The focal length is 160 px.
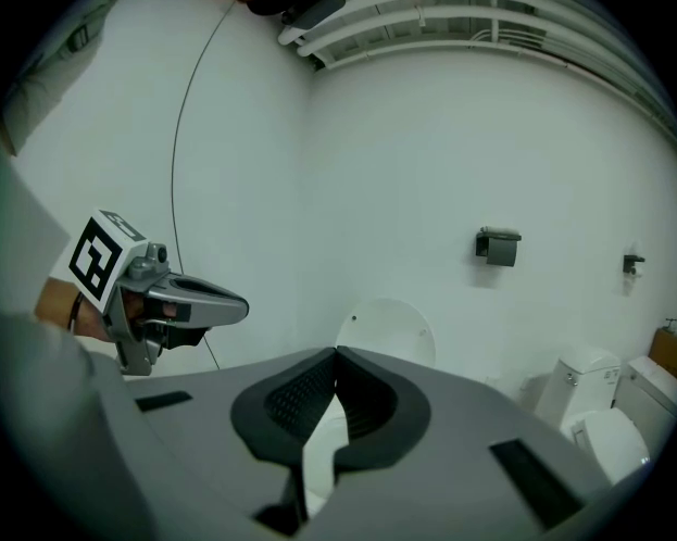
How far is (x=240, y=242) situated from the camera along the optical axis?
73.3cm

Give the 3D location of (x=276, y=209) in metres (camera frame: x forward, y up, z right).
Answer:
(0.914, 0.368, -0.372)

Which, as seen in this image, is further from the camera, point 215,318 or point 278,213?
point 278,213

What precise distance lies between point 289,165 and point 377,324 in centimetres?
108.1

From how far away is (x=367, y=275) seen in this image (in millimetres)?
872

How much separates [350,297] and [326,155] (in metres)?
0.920

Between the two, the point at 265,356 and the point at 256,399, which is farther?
the point at 265,356

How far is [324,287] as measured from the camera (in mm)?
1007

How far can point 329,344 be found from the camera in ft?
3.318

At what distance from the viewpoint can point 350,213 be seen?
35.36 inches

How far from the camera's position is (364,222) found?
0.862 metres

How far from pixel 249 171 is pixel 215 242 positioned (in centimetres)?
41.3

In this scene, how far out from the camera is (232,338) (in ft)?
2.328

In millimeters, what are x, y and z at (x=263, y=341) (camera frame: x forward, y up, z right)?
(888, -426, -448)

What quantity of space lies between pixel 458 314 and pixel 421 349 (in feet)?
1.156

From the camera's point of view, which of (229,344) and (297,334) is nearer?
(229,344)

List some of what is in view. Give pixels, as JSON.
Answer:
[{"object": "small dark fixture", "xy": [499, 247]}]

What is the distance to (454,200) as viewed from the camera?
25.19 inches
